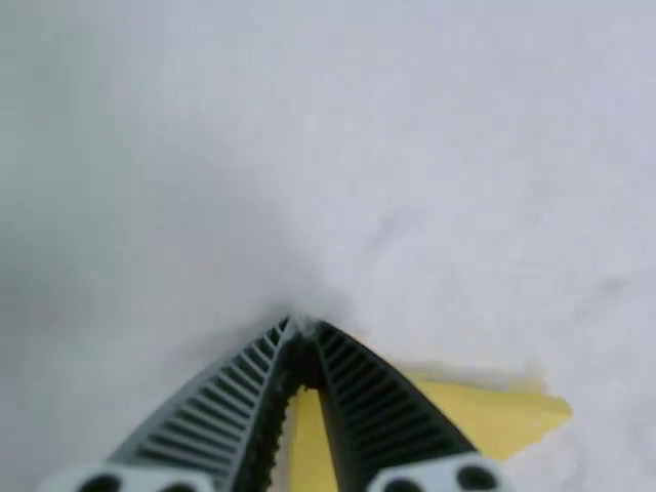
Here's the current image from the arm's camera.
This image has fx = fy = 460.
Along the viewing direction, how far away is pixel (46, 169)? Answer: 11.1 centimeters
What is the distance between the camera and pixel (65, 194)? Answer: 11.2 centimeters
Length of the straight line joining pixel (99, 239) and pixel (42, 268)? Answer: 1.7 centimeters
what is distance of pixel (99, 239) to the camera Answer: 11.5 centimeters
